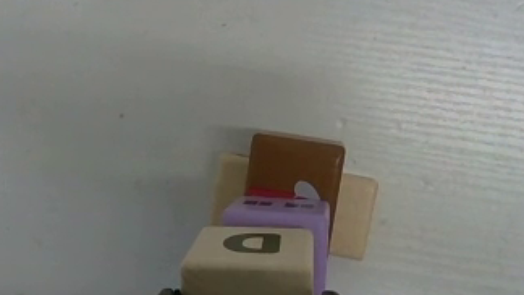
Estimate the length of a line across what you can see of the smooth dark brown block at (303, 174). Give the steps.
True size ≈ 2.9 cm
Edges: (249, 166), (340, 181)
Size in pixels = sqrt((340 - 249)^2 + (181 - 166)^2) = 92 px
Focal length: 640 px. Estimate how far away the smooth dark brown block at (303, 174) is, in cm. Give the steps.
Depth = focal length * true size / size in pixels = 640 * 2.9 / 92 = 20.2 cm
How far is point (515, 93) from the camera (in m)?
0.229
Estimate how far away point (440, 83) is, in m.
0.231
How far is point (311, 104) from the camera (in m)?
0.237
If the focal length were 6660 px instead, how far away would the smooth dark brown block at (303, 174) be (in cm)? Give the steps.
Depth = focal length * true size / size in pixels = 6660 * 2.9 / 92 = 209.9 cm
